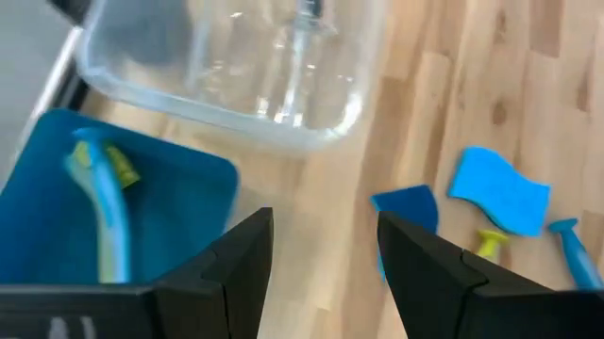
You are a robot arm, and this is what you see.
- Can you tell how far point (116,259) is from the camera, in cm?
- 29 cm or so.
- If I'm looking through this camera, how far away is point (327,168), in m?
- About 0.35 m.
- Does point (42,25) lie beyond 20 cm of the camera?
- Yep.
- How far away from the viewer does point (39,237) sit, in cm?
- About 30 cm.
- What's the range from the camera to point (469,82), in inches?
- Maybe 15 in.
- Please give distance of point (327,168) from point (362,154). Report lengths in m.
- 0.05 m
